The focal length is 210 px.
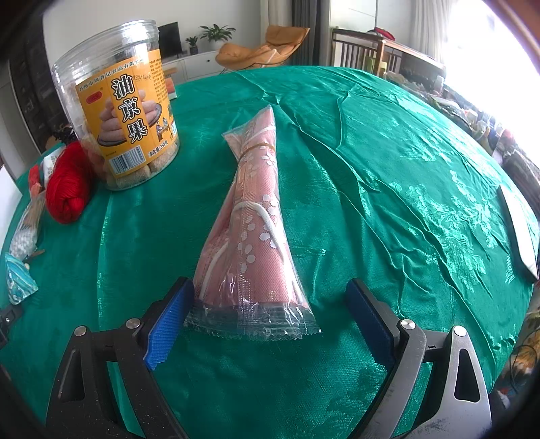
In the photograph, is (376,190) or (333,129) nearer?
(376,190)

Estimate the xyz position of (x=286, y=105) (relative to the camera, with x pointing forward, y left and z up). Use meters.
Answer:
(0.351, -0.038, 0.237)

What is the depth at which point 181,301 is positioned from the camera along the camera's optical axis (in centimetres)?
10.2

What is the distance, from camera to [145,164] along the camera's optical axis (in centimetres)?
23.1

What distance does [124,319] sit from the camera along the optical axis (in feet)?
0.478

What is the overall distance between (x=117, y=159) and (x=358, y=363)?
333 mm

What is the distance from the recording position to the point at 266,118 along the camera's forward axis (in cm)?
20.9

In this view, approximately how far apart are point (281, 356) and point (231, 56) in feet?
7.923

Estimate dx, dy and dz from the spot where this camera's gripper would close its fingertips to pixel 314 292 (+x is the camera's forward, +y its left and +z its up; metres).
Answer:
(0.029, -0.037, -0.016)

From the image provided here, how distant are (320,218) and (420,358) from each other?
16.0cm

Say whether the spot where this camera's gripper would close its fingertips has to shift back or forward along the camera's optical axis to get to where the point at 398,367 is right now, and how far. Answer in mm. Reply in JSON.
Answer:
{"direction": "back", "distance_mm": 82}

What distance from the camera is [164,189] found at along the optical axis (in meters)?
0.235

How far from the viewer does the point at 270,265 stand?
0.355 feet

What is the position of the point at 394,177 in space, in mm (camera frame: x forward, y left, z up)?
(227, -166, 65)

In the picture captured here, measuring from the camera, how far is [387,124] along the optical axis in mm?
312

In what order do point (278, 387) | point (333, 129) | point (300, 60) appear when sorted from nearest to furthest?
point (278, 387)
point (333, 129)
point (300, 60)

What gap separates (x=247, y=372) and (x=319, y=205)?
168mm

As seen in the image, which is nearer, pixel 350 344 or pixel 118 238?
pixel 350 344

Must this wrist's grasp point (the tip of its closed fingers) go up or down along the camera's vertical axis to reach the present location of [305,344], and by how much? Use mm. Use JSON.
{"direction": "down", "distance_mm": 51}

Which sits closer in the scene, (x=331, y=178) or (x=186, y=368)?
(x=186, y=368)

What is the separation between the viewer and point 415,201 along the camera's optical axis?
20.3cm

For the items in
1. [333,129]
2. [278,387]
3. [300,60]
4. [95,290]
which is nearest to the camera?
[278,387]

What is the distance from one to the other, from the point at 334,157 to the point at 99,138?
302 mm

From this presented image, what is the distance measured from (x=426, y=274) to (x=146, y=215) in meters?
0.306

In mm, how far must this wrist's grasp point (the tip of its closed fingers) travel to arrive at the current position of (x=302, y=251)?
60

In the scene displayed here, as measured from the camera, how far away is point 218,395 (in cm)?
11.5

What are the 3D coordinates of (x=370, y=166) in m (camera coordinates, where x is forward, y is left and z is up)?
(0.237, -0.135, 0.078)
